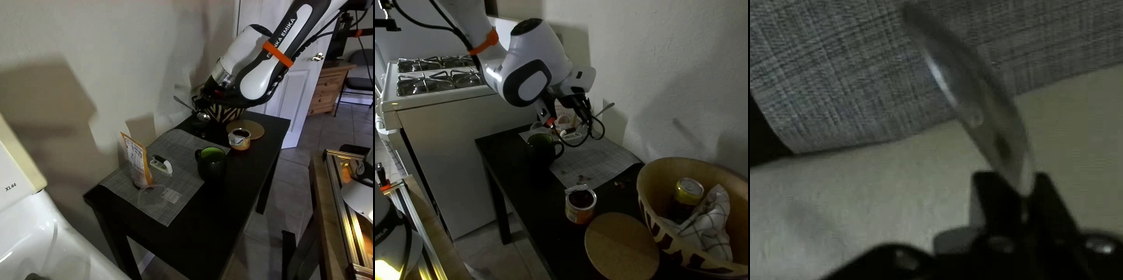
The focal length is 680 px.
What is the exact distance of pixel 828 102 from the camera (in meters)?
0.41

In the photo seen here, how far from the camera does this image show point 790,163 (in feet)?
1.52

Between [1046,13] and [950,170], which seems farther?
[950,170]

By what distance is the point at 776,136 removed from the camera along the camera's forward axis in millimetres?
439

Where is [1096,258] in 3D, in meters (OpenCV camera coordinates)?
(0.029, 0.022, 0.126)

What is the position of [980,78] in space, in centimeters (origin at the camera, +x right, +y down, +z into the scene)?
(1.0, -1.5, 16.4)

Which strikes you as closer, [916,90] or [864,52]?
[864,52]

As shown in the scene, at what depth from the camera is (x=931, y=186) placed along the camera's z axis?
43.7cm

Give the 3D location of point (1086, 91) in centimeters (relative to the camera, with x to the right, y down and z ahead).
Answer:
(9.7, -3.2, 45.3)

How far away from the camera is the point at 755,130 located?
0.43 meters

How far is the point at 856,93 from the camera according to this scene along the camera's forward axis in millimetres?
412

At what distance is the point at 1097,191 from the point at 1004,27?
114 millimetres

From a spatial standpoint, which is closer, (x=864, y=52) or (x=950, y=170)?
(x=864, y=52)

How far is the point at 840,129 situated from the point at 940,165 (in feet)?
0.23

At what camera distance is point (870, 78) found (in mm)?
406

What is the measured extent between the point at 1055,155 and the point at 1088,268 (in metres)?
0.31

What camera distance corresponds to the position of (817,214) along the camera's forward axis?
442mm

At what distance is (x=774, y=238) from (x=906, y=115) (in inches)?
4.68

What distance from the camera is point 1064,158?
16.92 inches

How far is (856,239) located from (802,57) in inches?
4.88

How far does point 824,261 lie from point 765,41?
146 mm
